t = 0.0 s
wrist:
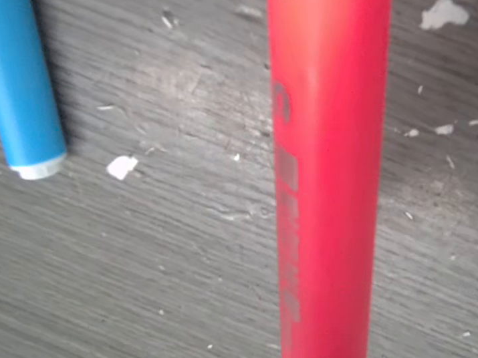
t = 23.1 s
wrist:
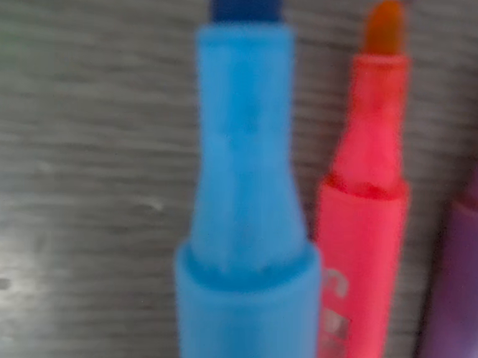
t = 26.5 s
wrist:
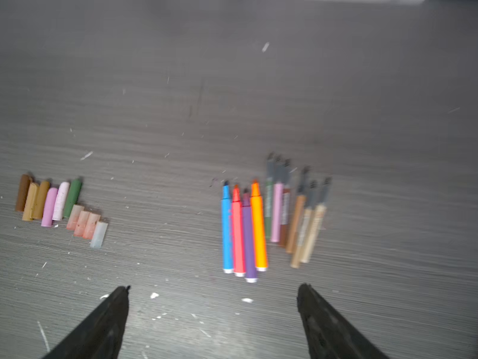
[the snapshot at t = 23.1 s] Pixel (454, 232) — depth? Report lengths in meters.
0.081 m.
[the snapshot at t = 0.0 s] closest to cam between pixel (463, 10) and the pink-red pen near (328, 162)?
The pink-red pen near (328, 162).
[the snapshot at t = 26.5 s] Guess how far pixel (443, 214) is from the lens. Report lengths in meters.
0.327 m.
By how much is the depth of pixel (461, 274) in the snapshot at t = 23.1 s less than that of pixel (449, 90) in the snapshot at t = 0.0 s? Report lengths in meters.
0.027 m.
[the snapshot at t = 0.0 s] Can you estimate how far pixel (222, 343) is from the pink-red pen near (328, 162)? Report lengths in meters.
0.134 m.
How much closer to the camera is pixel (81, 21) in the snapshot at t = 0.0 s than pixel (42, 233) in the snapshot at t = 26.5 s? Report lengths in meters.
0.156 m.
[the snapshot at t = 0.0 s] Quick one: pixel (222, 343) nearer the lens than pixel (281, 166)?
No.
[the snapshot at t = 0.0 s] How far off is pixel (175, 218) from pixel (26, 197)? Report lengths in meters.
0.054 m.
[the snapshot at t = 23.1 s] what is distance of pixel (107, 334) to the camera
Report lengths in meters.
0.081 m.
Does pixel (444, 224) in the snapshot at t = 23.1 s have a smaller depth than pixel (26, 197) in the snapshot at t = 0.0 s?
Yes.
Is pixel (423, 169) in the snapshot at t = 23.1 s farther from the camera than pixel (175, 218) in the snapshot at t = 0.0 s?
No.
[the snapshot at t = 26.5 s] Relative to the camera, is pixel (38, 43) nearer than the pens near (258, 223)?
No.
